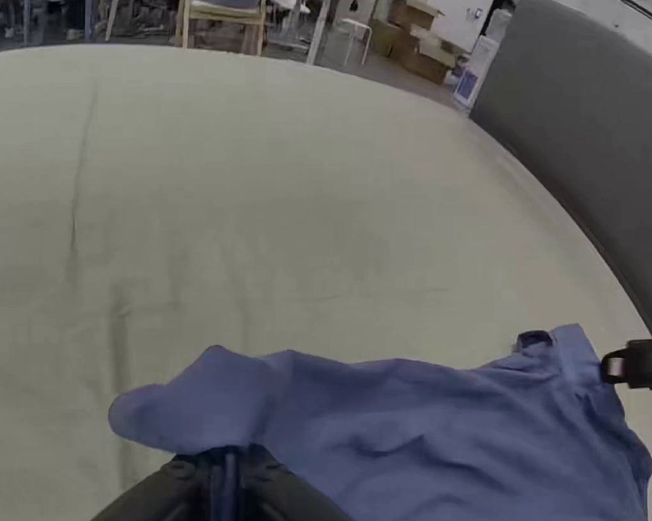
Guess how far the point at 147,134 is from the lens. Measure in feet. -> 1.4 feet from the camera.
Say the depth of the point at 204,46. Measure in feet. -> Somewhere near 8.6 feet.
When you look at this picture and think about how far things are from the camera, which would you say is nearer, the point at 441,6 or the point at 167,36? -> The point at 167,36 is closest.
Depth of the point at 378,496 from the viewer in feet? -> 0.5 feet.
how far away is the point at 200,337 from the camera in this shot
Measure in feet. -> About 0.8 feet from the camera.
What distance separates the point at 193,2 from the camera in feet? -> Depth: 6.3 feet.
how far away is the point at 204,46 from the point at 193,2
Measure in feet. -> Estimated: 2.4 feet.
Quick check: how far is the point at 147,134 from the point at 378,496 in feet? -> About 1.5 feet.
